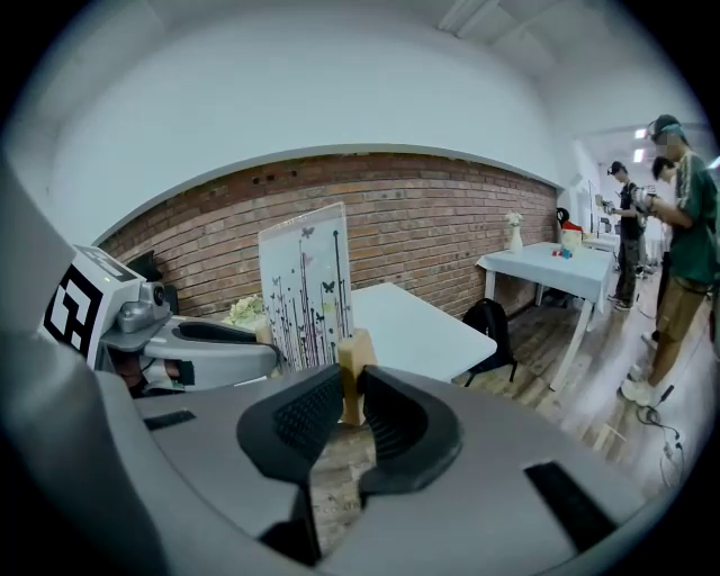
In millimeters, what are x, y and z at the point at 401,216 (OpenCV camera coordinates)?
(230, -375, 886)

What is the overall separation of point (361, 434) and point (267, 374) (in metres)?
0.993

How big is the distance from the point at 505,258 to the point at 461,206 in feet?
1.525

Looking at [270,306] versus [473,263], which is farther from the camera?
[473,263]

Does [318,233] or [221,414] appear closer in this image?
[221,414]

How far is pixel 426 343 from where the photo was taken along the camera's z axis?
36.9 centimetres

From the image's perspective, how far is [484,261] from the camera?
1.069 meters

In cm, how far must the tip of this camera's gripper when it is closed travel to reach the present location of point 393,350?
29.3

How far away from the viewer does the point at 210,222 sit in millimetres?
668

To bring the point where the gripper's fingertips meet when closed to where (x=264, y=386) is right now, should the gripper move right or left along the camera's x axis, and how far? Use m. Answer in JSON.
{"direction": "left", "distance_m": 0.038}

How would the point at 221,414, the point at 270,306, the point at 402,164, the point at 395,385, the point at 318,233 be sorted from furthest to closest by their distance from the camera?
the point at 402,164 → the point at 270,306 → the point at 318,233 → the point at 395,385 → the point at 221,414

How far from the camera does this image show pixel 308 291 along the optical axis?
0.369 feet

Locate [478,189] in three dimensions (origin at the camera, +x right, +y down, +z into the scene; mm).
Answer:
(838, -668, 960)

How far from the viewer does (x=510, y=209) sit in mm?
1073

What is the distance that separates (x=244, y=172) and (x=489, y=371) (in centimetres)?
193.3

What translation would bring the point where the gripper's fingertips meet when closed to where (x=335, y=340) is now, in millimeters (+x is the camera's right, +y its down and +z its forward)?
(-9, -16, 2)

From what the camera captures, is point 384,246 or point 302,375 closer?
point 302,375

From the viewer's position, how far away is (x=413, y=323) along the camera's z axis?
1.507ft

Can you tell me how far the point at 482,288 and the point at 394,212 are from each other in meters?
0.928

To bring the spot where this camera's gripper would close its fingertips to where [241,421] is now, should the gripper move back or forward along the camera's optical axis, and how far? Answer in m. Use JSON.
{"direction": "back", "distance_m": 0.067}

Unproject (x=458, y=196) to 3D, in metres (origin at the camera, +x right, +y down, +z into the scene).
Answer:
(0.639, -0.570, 0.936)

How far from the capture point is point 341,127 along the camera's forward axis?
0.599 metres

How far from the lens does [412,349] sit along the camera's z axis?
14.20 inches

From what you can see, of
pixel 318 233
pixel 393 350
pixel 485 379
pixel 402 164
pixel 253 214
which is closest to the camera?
pixel 318 233

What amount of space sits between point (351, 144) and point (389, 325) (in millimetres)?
767

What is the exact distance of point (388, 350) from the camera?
14.65 inches

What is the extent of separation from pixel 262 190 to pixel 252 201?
0.242 ft
